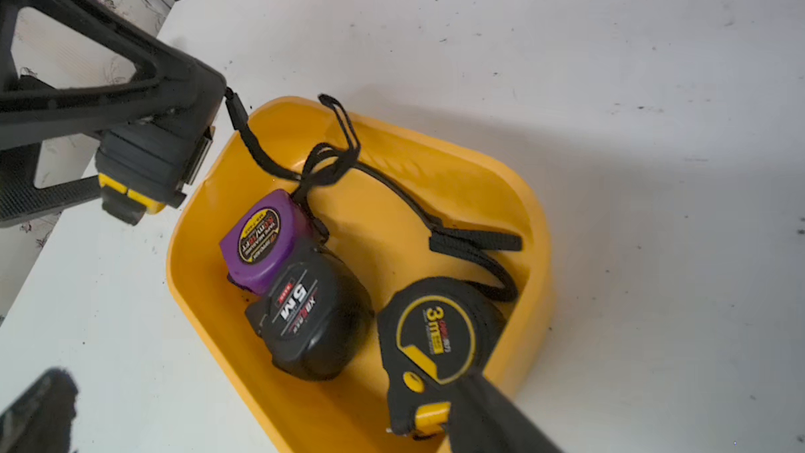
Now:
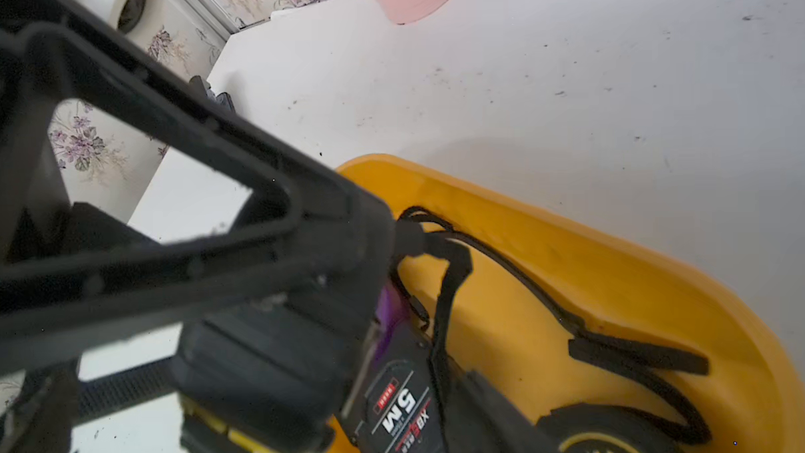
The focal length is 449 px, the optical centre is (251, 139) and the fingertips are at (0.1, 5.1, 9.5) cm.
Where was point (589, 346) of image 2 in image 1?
[442, 239]
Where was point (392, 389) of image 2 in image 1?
[290, 286]
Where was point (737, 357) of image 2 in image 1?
[527, 227]
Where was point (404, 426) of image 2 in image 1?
[296, 312]
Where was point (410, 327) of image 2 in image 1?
[311, 240]
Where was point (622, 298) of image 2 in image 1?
[468, 199]
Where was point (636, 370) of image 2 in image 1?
[473, 253]
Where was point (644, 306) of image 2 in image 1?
[482, 203]
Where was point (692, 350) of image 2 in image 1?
[511, 232]
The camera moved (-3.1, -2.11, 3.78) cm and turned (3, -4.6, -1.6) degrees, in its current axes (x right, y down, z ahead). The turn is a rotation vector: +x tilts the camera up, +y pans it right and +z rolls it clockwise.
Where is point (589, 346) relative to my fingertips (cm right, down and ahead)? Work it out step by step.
In image 1: (442, 239)
Lens distortion: small
Corrected for the turn = (442, 239) rotated by (-3, 4.6, 1.6) degrees = (486, 275)
Parallax in x = 486 - 589 = -103 px
Pixels from centre = 486 - 251 = 235 px
Depth = (focal length * move right - pixels from centre * move ahead) / parallax = (449 * (-3.1) - 235 * 3.78) / (-103) = (-1391.9 - 888.3) / (-103) = -2280.2 / (-103) = 22.1 cm
Right of the camera ≈ 16.7 cm
Down from the camera ≈ 9.5 cm
Offset = (right, down, depth) - fingertips = (16.7, 9.5, 22.1) - (0.1, 5.1, 9.5) = (16.6, 4.4, 12.6) cm
Between the fingers? no
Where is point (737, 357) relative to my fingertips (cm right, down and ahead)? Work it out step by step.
In image 1: (527, 227)
Lens distortion: small
Corrected for the turn = (527, 227) rotated by (-3, 4.6, 1.6) degrees = (580, 266)
Parallax in x = 580 - 737 = -157 px
Pixels from centre = 580 - 251 = 329 px
Depth = (focal length * move right - pixels from centre * move ahead) / parallax = (449 * (-3.1) - 329 * 3.78) / (-157) = (-1391.9 - 1243.62) / (-157) = -2635.52 / (-157) = 16.8 cm
Right of the camera ≈ 18.2 cm
Down from the camera ≈ 7.6 cm
Offset = (right, down, depth) - fingertips = (18.2, 7.6, 16.8) - (0.1, 5.1, 9.5) = (18.1, 2.5, 7.3) cm
Between the fingers? no
